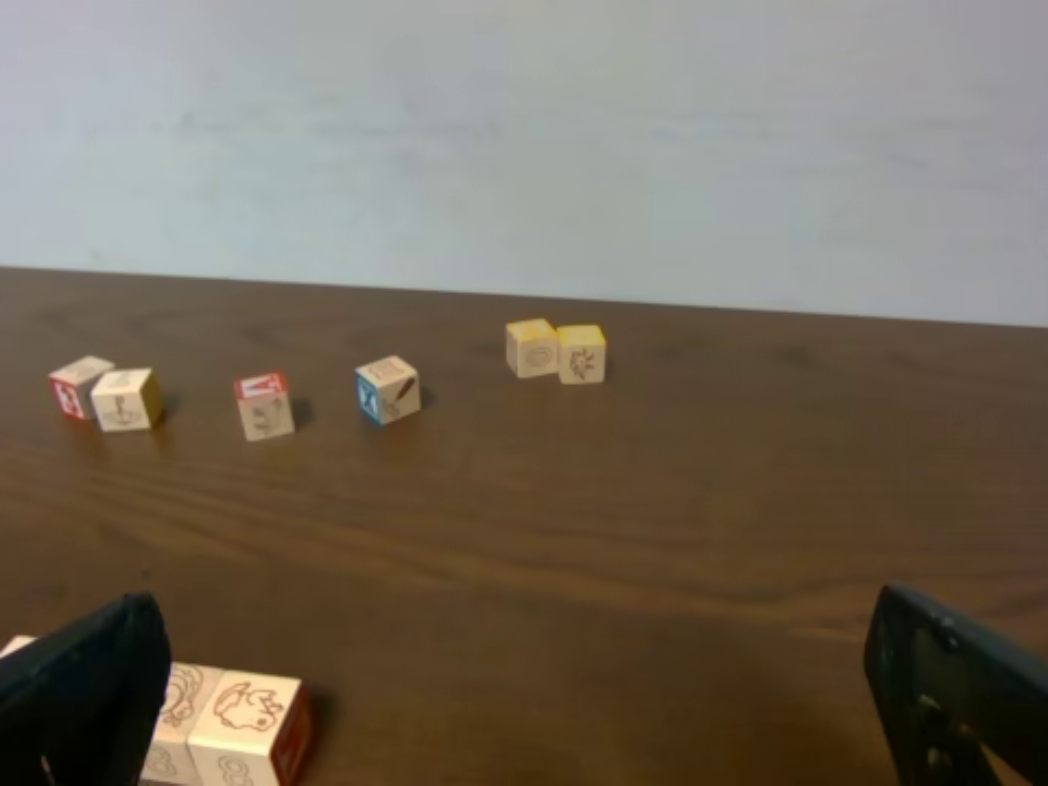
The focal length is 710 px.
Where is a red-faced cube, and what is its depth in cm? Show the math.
Position in the image: (265, 405)
Opposite edges: (257, 375), (271, 437)
Size in pixels = sqrt((271 - 257)^2 + (437 - 375)^2) = 64 px
True size: about 3.9 cm
Depth = focal length * true size / size in pixels = 710 * 3.9 / 64 = 43.3 cm
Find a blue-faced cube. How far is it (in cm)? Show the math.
Position in the image: (387, 391)
Opposite edges: (359, 399), (417, 380)
Size in pixels = sqrt((417 - 359)^2 + (399 - 380)^2) = 61 px
True size: about 3.8 cm
Depth = focal length * true size / size in pixels = 710 * 3.8 / 61 = 44.2 cm
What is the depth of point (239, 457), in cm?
41.9
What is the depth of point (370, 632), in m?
0.307
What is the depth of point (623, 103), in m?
0.514
